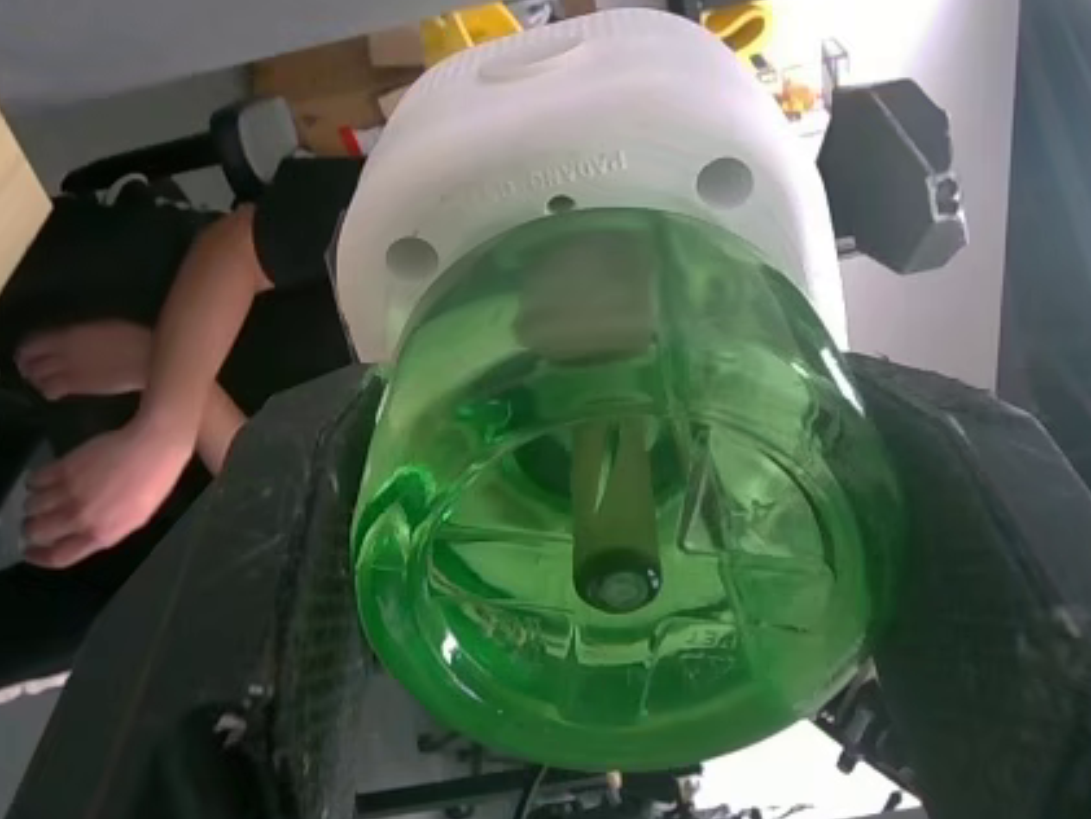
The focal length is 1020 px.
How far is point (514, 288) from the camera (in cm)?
8.9
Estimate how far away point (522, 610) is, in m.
0.082
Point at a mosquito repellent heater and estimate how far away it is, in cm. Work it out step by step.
Location: (586, 161)
Edges: (505, 38), (680, 764)
Size in pixels = √((680 − 505)² + (764 − 38)²) = 747 px
Actual size ≈ 7.7 cm
Distance = focal length × actual size / size in pixels = 1020 × 7.7 / 747 = 10.5 cm
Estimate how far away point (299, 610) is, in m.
0.064
